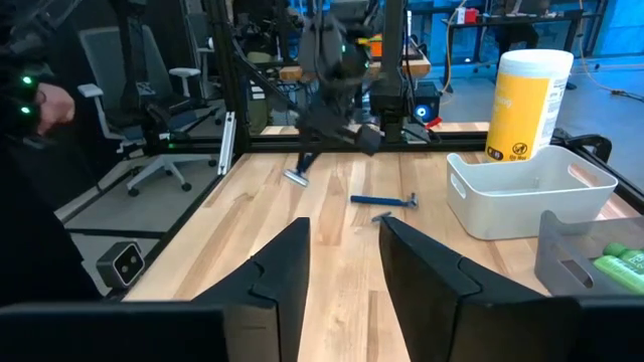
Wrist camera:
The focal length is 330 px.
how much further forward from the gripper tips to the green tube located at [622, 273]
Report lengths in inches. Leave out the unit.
8.1
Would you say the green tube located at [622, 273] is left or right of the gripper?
right
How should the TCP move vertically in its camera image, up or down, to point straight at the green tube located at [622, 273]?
down
